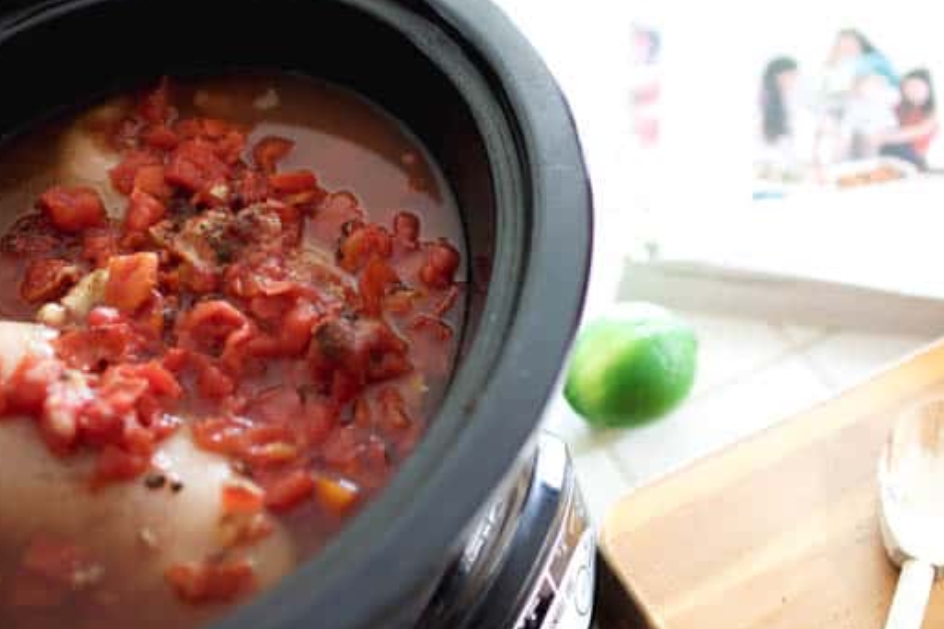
Range to the diced tomato near 210,582?
Answer:
Around 62.1cm.
How much depth separates pixel 289,517 from pixel 762,74?
Answer:
Around 28.3cm.
am i right that the green lime is further from camera than pixel 300,357
Reply YES or NO.
Answer:
YES.
